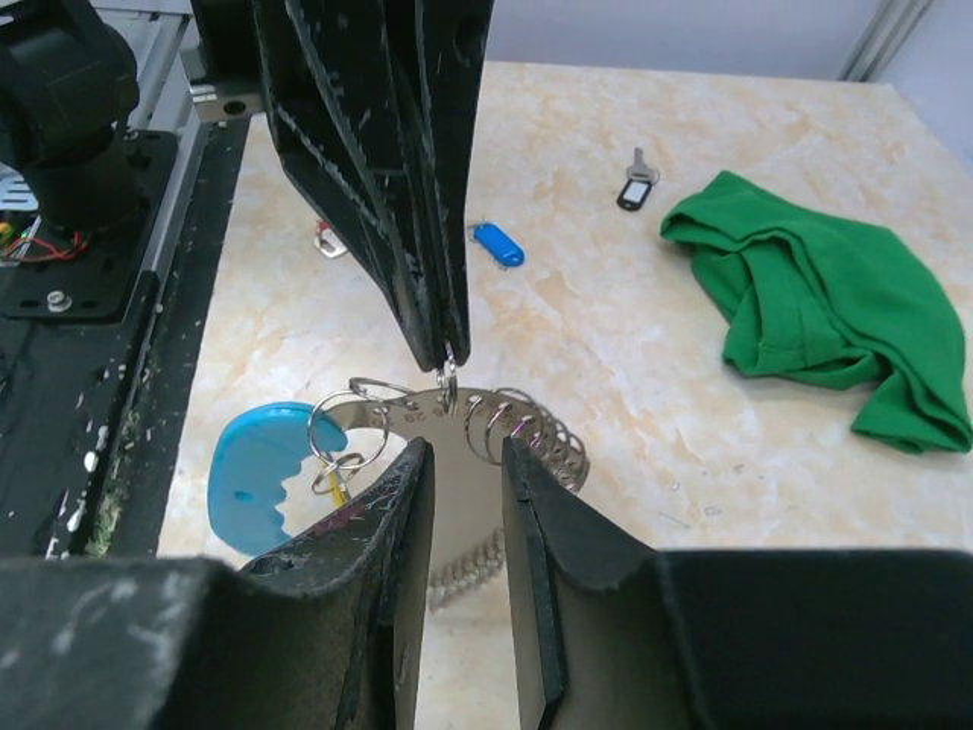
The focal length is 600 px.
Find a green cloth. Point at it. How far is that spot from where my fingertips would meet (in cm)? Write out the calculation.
Where the fingertips would meet: pixel (471, 451), depth: about 14.9 cm
Green cloth: pixel (826, 300), depth: about 40.7 cm
Forward = object depth - fingertip depth = 40.7 - 14.9 = 25.8 cm
Right of the fingertips: about 23.8 cm
Down from the fingertips: about -6.8 cm
Straight-line distance = sqrt(forward^2 + right^2 + down^2) = sqrt(25.8^2 + 23.8^2 + (-6.8)^2) = 35.8 cm
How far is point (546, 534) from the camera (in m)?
0.087
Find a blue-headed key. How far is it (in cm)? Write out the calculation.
Location: (262, 449)
Edges: (212, 462), (284, 481)
Apparent size = sqrt((284 - 212)^2 + (481 - 462)^2) = 74 px
Physical size: about 2.3 cm
Distance = focal length * physical size / apparent size = 600 * 2.3 / 74 = 18.6 cm
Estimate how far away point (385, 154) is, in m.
0.131
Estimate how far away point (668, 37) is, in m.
0.678
